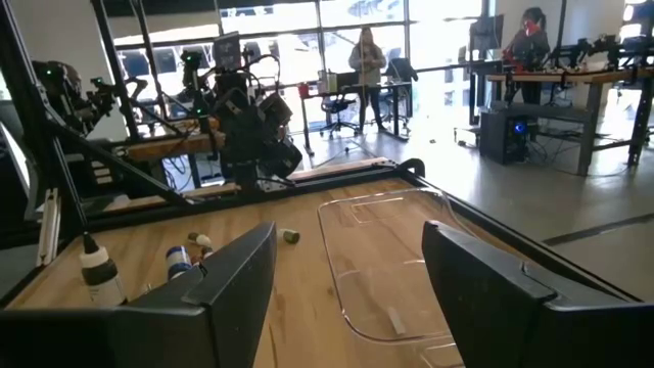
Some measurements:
Relative to the camera, the spot at (486, 83) is deeper than the spot at (612, 239) by one hundred ninety-nine centimetres.
As the crow flies, the spot at (415, 226) to the spot at (390, 328) is twenty-five centimetres.
Seen from the camera, the spot at (181, 19) lies at a depth of three hundred fifty-nine centimetres.
The spot at (499, 295) lies at a distance from the spot at (635, 251) of about two hundred fifty centimetres.
